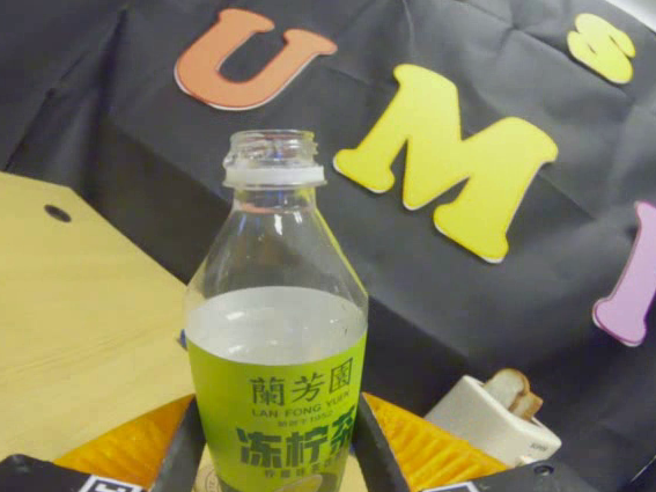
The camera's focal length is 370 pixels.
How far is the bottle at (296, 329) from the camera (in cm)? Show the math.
Physical span ≈ 5.0 cm
Endpoints: (185, 329), (366, 329)
Span in the image = 366 - 185 = 181 px
Depth = focal length × physical span / span in the image = 370 × 5.0 / 181 = 10.2 cm
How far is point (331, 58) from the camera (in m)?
0.69
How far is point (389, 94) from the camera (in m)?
0.64
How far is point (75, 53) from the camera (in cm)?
71.5
